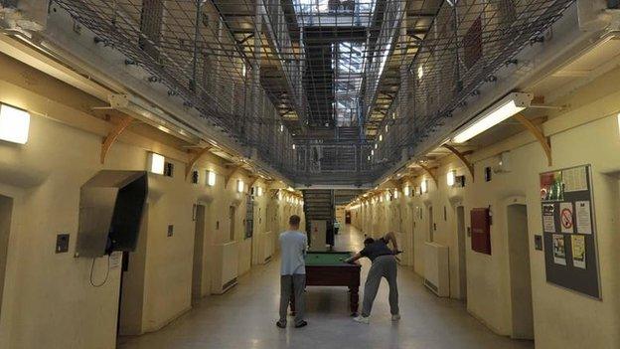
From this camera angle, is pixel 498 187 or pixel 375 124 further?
pixel 375 124

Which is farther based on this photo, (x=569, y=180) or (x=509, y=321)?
(x=509, y=321)

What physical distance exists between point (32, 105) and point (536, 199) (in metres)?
4.61

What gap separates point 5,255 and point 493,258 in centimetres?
519

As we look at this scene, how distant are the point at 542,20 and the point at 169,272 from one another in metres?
5.06

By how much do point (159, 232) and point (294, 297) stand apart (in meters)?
2.13

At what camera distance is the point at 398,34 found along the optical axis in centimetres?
651

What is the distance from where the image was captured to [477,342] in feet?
14.8

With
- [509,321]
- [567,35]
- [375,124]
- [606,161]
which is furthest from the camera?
[375,124]

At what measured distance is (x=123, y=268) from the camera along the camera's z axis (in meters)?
4.76

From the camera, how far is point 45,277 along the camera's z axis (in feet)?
9.55

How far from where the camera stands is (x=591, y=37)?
184 centimetres

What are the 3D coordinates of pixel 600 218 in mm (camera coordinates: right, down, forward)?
(2295, 345, 2938)

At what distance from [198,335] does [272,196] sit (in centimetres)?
846

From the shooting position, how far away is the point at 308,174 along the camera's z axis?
11.5 metres

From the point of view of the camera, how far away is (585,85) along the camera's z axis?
290cm

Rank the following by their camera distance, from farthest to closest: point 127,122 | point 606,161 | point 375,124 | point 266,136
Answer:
point 375,124 → point 266,136 → point 127,122 → point 606,161

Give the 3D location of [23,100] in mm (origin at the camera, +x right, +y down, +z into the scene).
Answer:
(-2010, -515, 2607)

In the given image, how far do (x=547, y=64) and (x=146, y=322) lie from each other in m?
5.05

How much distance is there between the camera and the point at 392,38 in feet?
23.1

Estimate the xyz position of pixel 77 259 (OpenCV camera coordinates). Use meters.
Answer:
(-2.06, 0.75, 3.31)

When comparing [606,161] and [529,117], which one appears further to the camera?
[529,117]

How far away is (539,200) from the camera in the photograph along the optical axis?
384 cm
